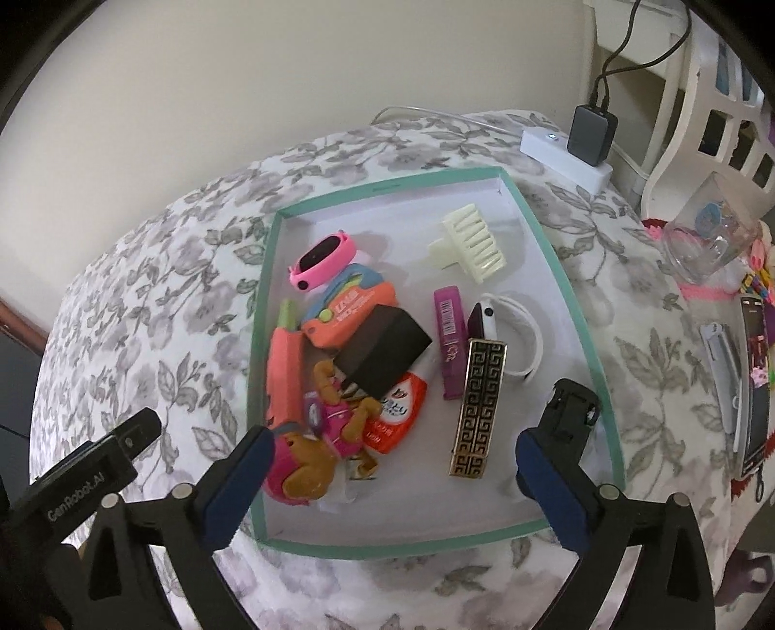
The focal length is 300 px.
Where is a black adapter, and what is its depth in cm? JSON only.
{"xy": [593, 128], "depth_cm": 19.5}
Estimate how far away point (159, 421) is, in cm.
13.5
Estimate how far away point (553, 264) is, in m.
0.195
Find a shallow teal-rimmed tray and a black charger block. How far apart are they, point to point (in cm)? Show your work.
Shallow teal-rimmed tray: at (386, 524), depth ≈ 16.4 cm
Black charger block: at (388, 342), depth ≈ 16.7 cm
Gap across the image ≈ 11.5 cm
Depth gap = 16.7 − 16.4 = 0.3 cm
Total distance = √(gap across the image² + depth gap²) = √(11.5² + 0.3²) = 11.5 cm
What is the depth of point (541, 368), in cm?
18.7
